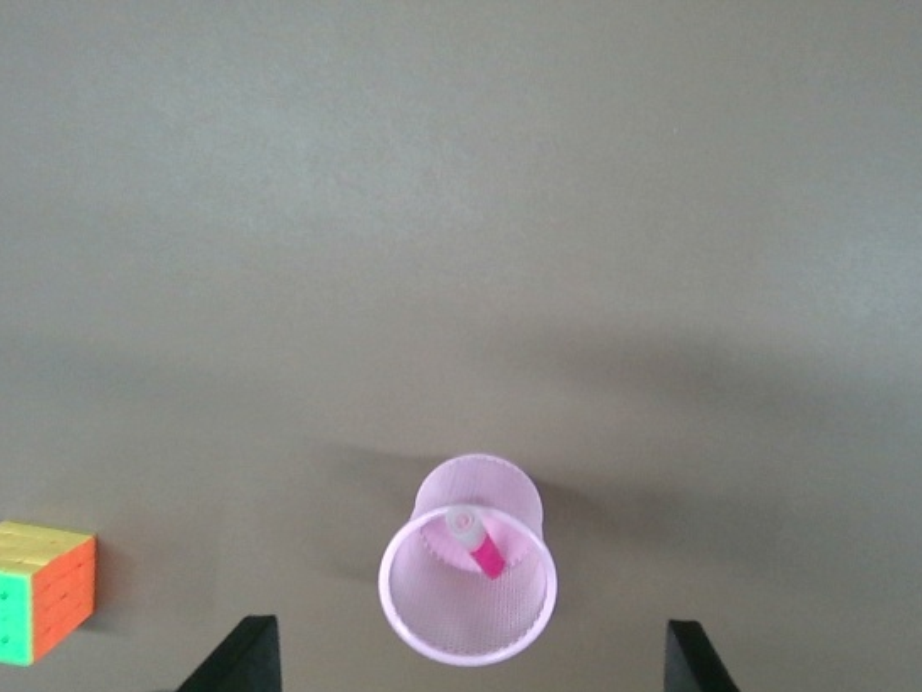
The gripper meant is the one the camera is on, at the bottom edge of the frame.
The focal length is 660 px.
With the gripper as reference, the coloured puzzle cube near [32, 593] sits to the left.
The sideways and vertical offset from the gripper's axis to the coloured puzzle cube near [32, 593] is 0.27 m left and 0.06 m down.
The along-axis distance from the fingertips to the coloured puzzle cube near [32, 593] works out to 0.21 m.
